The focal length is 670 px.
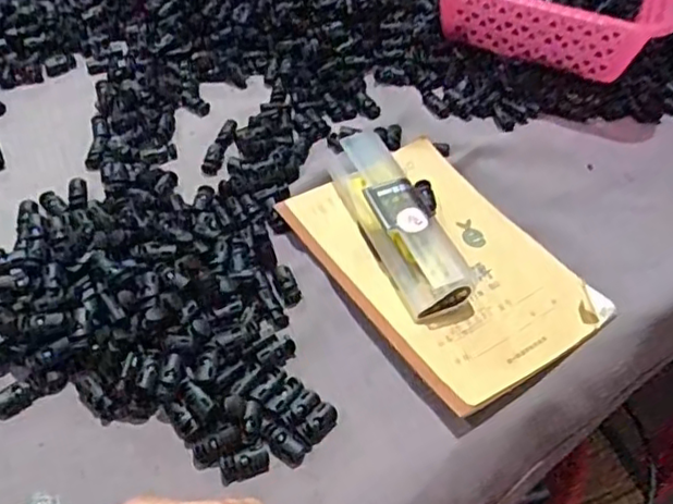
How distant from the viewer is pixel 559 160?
1.792 feet

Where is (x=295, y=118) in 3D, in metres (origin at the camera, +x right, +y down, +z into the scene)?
(-0.035, -0.116, 0.580)

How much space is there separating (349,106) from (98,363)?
315 millimetres

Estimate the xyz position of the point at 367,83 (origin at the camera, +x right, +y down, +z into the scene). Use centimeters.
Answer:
(2.8, -15.1, 60.2)

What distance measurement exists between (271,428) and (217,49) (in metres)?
0.377

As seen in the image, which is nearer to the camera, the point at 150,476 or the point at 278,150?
the point at 150,476

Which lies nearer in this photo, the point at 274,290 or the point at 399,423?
the point at 399,423

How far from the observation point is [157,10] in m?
0.630

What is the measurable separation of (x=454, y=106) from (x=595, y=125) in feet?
0.411

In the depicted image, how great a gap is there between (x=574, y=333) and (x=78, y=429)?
0.315m

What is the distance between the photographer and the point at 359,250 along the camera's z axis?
47.8 cm

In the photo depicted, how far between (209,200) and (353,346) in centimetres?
16.1

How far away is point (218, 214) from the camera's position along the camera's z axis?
49.4 cm

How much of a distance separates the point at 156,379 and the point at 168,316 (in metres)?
0.041

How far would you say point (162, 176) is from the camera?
52.0cm

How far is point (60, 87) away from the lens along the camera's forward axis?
0.591 meters

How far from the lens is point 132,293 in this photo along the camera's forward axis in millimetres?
416

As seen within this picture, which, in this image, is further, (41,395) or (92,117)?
(92,117)

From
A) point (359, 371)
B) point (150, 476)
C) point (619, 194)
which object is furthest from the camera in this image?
point (619, 194)

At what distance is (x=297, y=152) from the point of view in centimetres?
55.0

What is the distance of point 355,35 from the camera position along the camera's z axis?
2.017 ft

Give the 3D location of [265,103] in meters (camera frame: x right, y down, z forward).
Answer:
(-0.063, -0.131, 0.593)

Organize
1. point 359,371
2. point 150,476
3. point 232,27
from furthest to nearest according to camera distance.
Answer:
point 232,27 > point 359,371 > point 150,476
